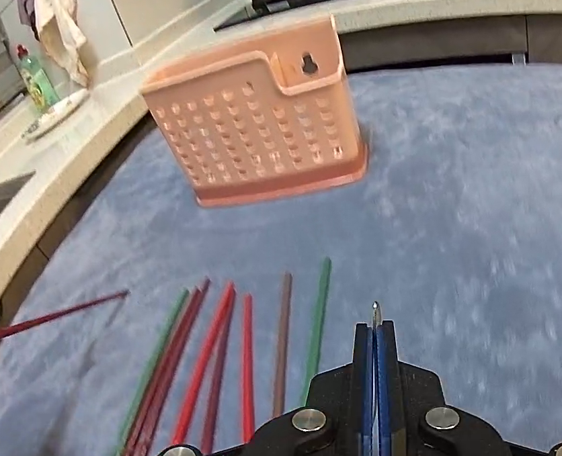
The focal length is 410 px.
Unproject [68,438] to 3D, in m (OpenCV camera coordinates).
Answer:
(-0.191, 0.171, 0.288)

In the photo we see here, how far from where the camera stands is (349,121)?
0.36 m

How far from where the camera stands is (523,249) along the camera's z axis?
26.2cm

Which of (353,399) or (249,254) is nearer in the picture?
(353,399)

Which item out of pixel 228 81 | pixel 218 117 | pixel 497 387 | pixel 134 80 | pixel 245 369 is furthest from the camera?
pixel 134 80

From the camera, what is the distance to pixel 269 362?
278 mm

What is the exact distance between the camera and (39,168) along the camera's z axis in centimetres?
63.8

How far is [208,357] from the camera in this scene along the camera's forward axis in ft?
0.98

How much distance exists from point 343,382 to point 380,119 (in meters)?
0.41

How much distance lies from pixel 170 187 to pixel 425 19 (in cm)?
49.6

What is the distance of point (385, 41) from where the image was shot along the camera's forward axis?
68.6cm

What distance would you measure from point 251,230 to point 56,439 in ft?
0.88

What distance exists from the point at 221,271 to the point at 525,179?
0.902ft

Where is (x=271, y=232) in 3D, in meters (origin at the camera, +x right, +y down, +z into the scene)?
(-0.008, 0.004, 0.376)

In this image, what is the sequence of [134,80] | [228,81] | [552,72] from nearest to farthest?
1. [228,81]
2. [552,72]
3. [134,80]

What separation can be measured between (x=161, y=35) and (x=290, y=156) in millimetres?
758

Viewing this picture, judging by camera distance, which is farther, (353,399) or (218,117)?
(218,117)

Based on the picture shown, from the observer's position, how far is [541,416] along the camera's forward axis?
0.590 ft

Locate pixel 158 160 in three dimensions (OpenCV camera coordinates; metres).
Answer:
(-0.180, -0.095, 0.580)

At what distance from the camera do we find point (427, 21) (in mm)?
632

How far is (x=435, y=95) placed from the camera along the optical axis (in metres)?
0.45

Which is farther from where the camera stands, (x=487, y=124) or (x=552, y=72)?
(x=552, y=72)

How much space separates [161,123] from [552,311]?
367 millimetres
